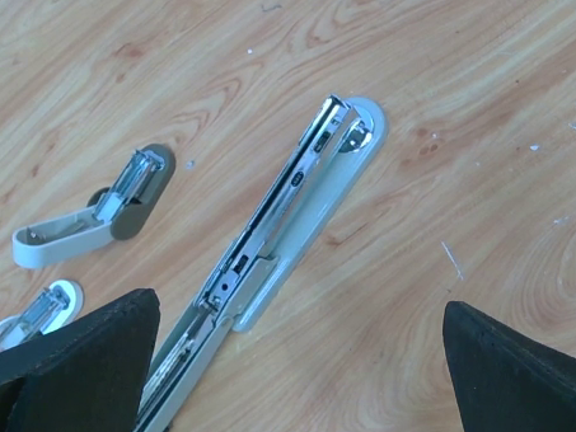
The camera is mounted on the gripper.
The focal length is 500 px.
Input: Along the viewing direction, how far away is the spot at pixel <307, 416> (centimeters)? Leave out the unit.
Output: 26.8
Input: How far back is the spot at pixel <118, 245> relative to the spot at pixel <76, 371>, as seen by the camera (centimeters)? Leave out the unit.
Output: 23.9
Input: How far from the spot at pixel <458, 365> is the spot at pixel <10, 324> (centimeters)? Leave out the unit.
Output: 31.1
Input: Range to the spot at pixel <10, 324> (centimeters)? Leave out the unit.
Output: 33.4
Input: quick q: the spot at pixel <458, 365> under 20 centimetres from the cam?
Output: yep
